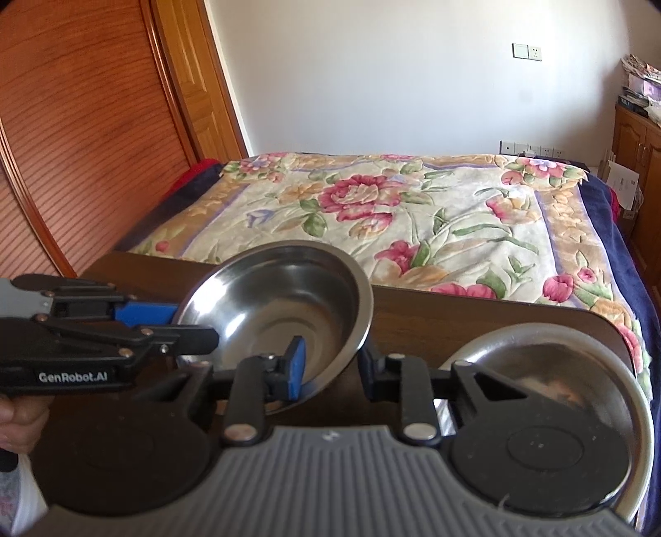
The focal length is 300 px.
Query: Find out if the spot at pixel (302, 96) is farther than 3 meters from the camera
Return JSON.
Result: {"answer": false}
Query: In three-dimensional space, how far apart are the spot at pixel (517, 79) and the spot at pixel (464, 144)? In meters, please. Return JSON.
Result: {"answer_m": 0.539}
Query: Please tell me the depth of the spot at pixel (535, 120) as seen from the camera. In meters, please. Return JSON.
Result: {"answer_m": 1.287}
